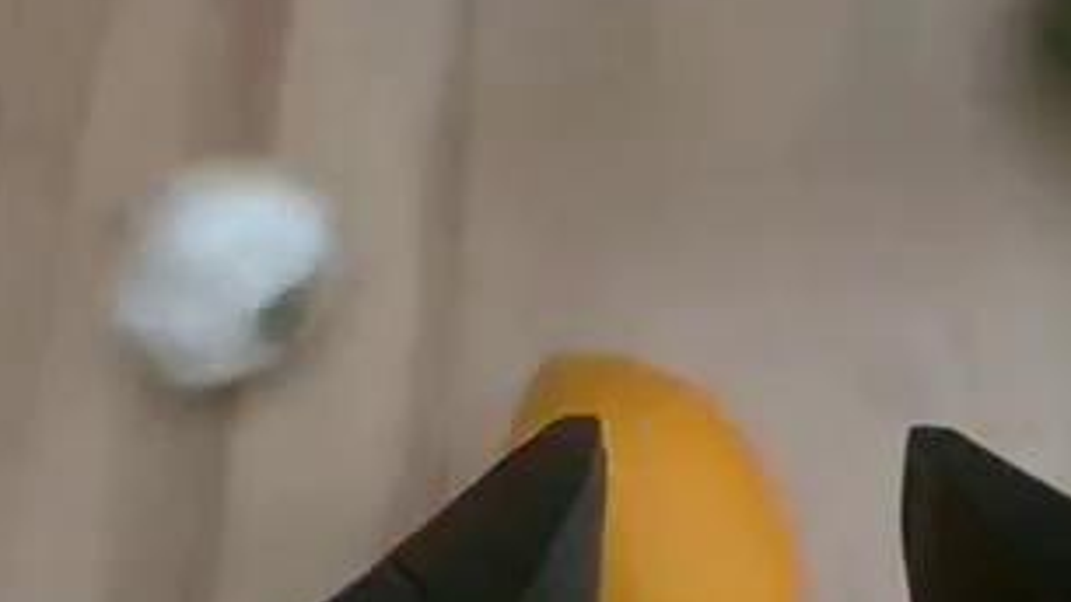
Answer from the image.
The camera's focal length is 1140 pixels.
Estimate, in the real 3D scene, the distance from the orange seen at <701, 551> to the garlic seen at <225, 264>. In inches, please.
About 4.3in.
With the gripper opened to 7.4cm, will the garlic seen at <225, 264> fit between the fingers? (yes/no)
yes
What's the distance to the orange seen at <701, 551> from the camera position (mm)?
That's 197mm.
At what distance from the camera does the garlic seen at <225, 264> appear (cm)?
Approximately 22.5cm.
